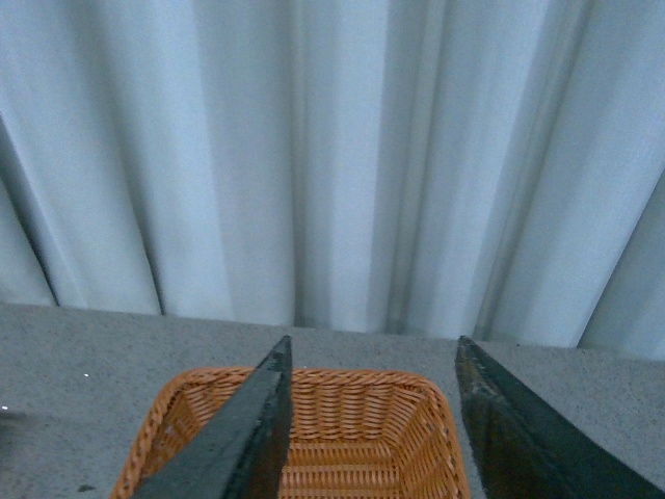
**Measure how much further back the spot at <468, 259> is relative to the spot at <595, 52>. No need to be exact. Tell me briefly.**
By about 0.09 meters.

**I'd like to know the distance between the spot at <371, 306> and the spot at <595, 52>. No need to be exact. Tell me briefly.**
0.33 meters

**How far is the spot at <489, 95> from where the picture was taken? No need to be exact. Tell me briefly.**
The depth is 0.37 meters.

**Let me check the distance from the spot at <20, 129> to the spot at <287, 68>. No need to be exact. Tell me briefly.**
approx 0.25 meters

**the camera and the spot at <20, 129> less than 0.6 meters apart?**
Yes.

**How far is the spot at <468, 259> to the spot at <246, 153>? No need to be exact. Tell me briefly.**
Close to 0.26 meters.

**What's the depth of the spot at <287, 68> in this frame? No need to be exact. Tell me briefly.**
I'd say 0.37 meters.

